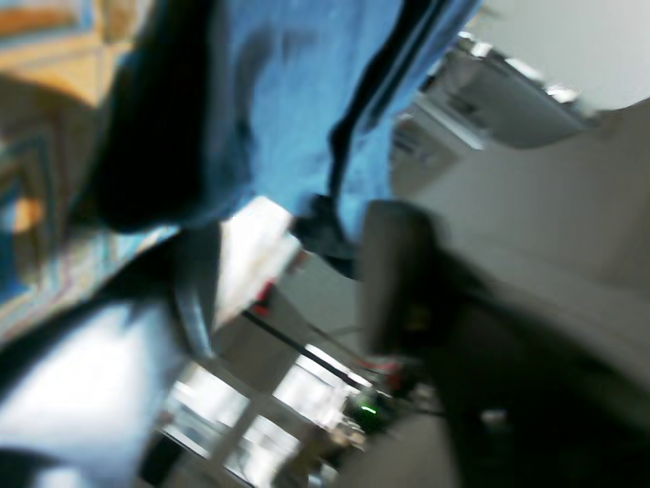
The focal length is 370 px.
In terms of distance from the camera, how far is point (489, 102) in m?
1.523

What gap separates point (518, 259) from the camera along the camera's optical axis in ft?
8.765

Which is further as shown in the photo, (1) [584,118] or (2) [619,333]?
(2) [619,333]

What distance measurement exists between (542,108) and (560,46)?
536 millimetres

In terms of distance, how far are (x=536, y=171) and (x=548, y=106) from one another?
150.2 centimetres

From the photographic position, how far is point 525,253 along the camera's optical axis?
267.6cm

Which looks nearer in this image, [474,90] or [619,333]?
[474,90]

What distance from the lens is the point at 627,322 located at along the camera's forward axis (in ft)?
9.126

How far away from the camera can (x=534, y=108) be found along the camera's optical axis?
4.471 ft

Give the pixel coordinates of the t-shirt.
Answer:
[277, 95]

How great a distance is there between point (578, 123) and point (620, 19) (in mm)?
623

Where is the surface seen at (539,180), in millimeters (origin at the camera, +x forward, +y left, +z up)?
(2643, -1484, 440)

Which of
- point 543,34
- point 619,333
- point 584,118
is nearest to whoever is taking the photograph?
point 543,34

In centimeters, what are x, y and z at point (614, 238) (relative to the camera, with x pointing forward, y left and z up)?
(275.4, -208.1, 4.1)

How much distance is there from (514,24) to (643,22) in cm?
24.9

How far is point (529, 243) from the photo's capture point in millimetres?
2675

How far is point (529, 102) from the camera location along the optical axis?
4.423ft

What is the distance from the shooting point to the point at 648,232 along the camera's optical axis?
276.2cm
